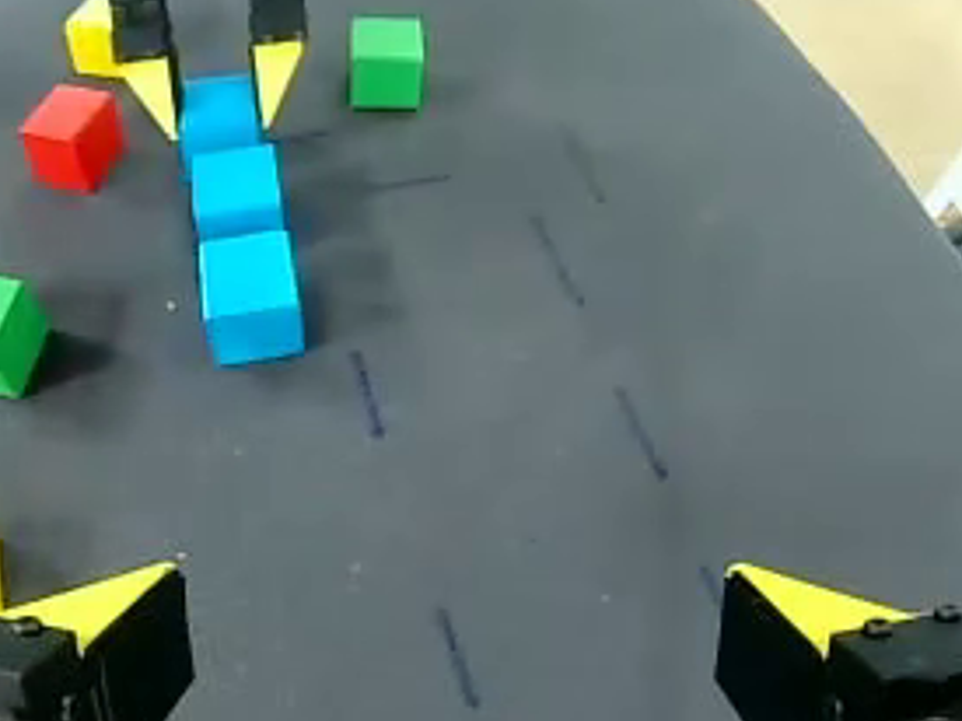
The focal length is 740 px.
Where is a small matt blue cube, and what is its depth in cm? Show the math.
Position in the image: (253, 306)
Edges: (239, 235), (260, 359)
Size in pixels = sqrt((260 - 239)^2 + (359 - 235)^2) = 126 px
Actual size: about 4.0 cm
Depth = focal length * actual size / size in pixels = 740 * 4.0 / 126 = 23.5 cm
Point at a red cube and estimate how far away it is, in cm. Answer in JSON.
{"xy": [75, 134], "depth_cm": 24.7}
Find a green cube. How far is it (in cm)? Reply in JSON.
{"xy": [383, 43], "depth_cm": 29.6}
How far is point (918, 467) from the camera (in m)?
0.248
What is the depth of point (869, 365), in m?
0.272
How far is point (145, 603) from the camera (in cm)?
8.8
